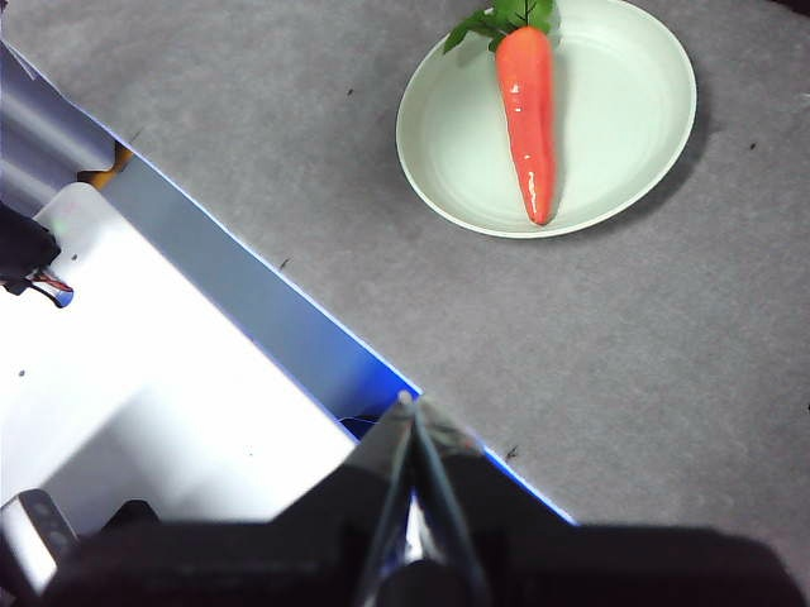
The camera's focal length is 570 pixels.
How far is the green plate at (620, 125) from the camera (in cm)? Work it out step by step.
Real size: about 19.6 cm
Edges: (404, 172), (693, 72)
Apparent size = sqrt((693 - 404)^2 + (172 - 72)^2) = 306 px
Depth = focal length * real size / apparent size = 570 * 19.6 / 306 = 36.5 cm
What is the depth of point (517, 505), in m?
0.084
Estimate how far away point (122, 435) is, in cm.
42.1
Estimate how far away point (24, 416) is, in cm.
44.7
